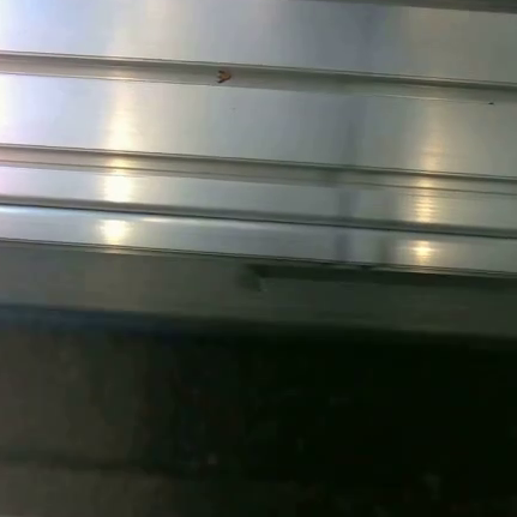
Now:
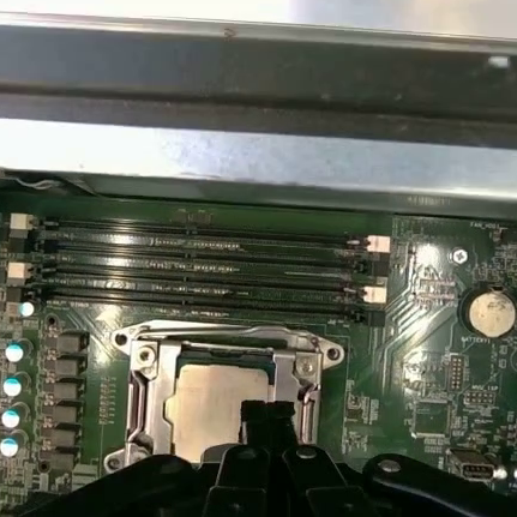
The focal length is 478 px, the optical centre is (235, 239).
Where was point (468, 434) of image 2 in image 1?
out of view
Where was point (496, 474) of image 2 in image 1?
out of view
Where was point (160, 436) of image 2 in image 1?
out of view
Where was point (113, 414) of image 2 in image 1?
out of view
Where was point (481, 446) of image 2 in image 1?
out of view
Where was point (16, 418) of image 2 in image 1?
out of view
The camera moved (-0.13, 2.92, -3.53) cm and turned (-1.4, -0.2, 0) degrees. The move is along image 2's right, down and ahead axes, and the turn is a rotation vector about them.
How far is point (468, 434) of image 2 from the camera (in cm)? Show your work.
Same point in image 1: out of view, so can't triangulate
Depth ≈ 20.9 cm
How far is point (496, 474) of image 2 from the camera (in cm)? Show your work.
Same point in image 1: out of view, so can't triangulate
Depth ≈ 19.6 cm
